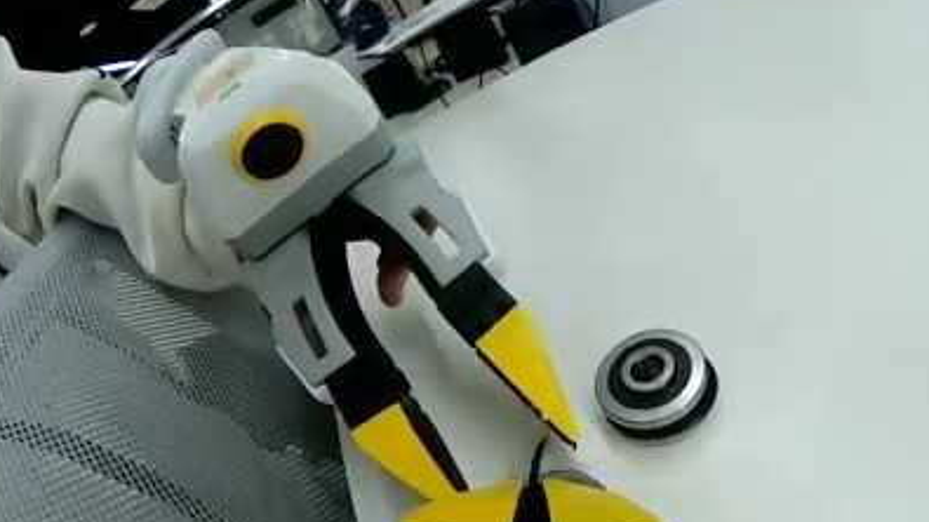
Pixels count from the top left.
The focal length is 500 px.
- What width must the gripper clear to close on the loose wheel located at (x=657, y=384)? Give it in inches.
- around 1.6 inches
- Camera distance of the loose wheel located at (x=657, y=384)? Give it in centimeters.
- around 16.3 centimeters
